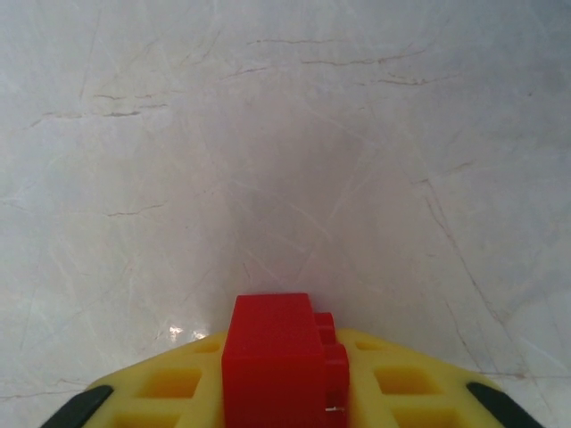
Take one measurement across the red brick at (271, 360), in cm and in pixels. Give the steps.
Actual span: about 2.4 cm
Edge pixels: (221, 360), (347, 360)
Span in pixels = 347 - 221 = 126 px
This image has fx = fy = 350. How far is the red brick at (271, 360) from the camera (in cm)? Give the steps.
Distance = focal length * actual span / span in pixels = 350 * 2.4 / 126 = 6.7 cm
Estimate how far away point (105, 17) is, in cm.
9.0
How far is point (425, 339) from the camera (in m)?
0.093
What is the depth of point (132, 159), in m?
0.095
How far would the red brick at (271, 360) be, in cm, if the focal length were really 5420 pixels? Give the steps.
Distance = focal length * actual span / span in pixels = 5420 * 2.4 / 126 = 103.2 cm
